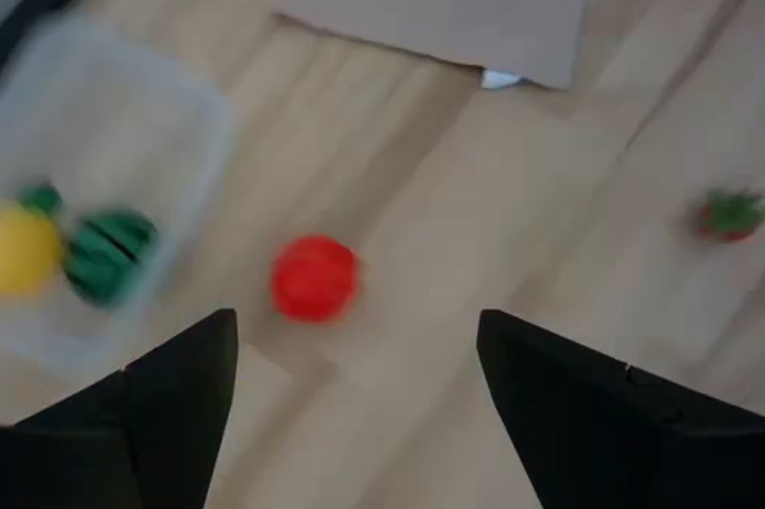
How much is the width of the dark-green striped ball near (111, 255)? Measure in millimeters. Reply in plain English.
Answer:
The breadth of the dark-green striped ball near (111, 255) is about 44 millimeters.
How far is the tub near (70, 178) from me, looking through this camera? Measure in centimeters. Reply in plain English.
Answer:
The camera sees the tub near (70, 178) at a depth of 31.9 centimeters.
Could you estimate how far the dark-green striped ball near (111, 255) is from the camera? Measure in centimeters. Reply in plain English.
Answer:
Relative to the camera, the dark-green striped ball near (111, 255) sits at a depth of 27.2 centimeters.
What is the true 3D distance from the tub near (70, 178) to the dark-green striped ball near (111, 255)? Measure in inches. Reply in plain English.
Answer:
The distance of the tub near (70, 178) from the dark-green striped ball near (111, 255) is about 3.4 inches.
